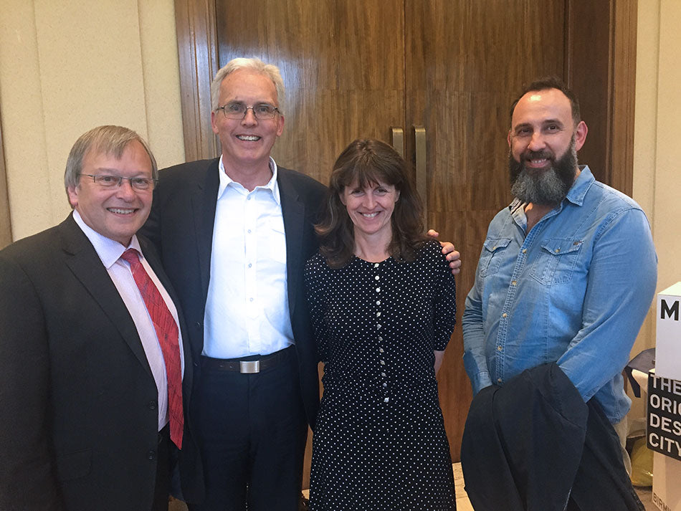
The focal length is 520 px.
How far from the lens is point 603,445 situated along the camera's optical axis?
1.34m

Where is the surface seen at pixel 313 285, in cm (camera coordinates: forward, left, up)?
(162, 8, -9)

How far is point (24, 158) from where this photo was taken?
2.11m

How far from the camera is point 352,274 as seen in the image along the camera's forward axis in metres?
1.57

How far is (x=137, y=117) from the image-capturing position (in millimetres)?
2201

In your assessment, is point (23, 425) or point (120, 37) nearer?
point (23, 425)

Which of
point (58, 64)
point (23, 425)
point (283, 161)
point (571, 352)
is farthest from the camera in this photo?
point (283, 161)

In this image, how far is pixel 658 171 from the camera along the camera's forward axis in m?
2.72

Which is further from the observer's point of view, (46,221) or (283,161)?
(283,161)

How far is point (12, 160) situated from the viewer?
210 cm

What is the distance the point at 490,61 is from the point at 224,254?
1876 millimetres

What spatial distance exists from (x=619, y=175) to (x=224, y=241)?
2.05m

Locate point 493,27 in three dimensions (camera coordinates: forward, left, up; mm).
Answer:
(2725, -796, 1185)

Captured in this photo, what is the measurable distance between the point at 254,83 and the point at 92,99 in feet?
2.86

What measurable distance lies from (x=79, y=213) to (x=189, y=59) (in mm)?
1144

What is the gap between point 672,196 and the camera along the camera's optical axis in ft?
9.02

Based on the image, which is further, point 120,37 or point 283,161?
point 283,161

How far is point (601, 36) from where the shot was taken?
103 inches

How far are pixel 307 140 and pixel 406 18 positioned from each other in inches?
31.1

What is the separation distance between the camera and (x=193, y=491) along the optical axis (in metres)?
1.56

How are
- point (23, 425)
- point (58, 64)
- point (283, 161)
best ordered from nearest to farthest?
1. point (23, 425)
2. point (58, 64)
3. point (283, 161)

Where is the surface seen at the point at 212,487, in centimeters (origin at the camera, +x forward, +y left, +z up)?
(166, 40, -73)

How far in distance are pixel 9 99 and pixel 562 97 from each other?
2027 millimetres
